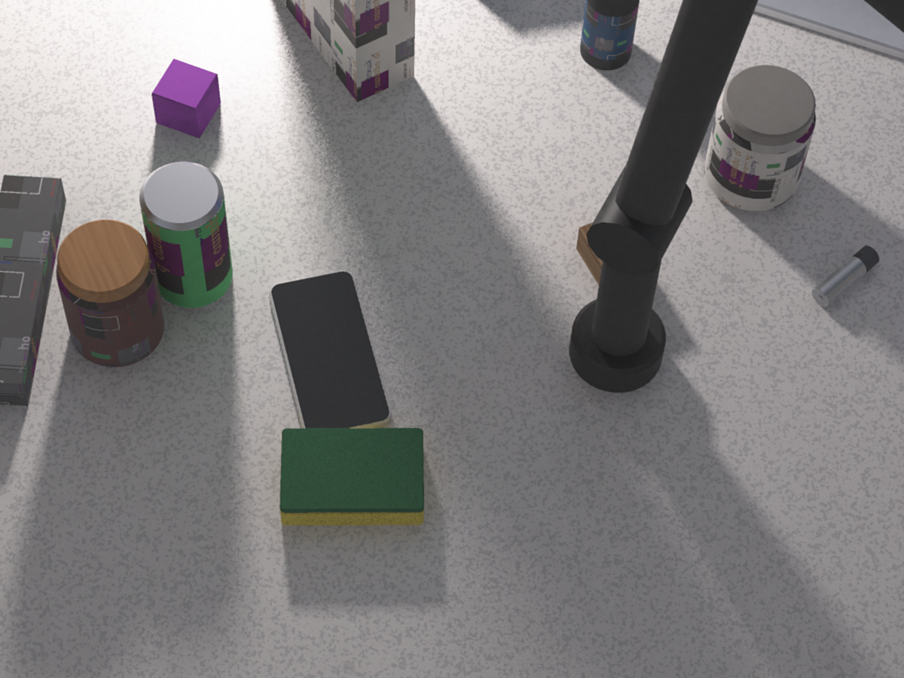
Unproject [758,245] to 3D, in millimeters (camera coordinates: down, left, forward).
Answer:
(-79, -260, 1785)

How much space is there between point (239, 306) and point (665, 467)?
0.375m

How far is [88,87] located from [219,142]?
0.132 meters

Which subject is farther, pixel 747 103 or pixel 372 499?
pixel 747 103

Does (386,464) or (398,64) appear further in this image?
(398,64)

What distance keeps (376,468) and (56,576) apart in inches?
10.16

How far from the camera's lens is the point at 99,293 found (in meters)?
1.613

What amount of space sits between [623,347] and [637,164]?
237 mm

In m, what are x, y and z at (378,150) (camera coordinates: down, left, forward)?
(-0.164, 0.064, 1.827)

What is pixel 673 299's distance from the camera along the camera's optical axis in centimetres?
175.4

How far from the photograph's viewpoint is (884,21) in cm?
190.2

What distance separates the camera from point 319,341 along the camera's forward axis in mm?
1714

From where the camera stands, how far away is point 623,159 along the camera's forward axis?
1.829 metres

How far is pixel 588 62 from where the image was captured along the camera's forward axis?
1.880m

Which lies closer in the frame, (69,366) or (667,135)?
(667,135)

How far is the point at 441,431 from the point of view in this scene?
1683 millimetres

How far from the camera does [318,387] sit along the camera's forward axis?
1.692 meters
